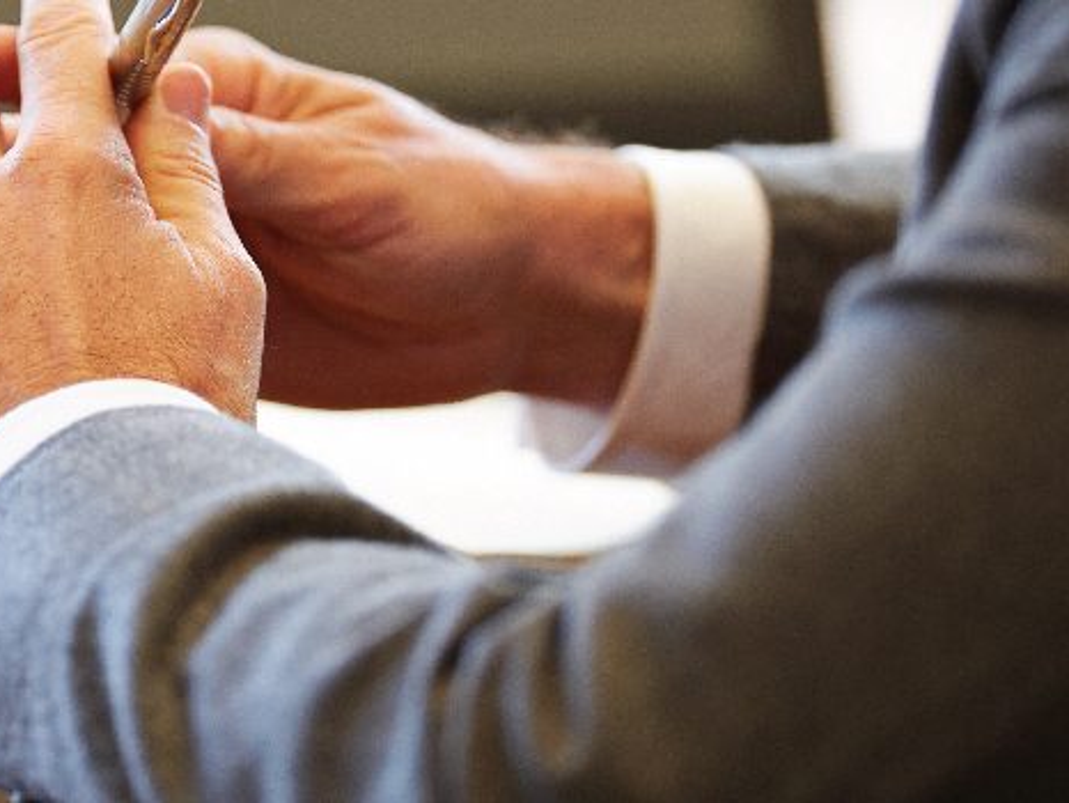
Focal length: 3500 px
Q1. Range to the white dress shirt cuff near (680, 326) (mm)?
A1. 901 mm

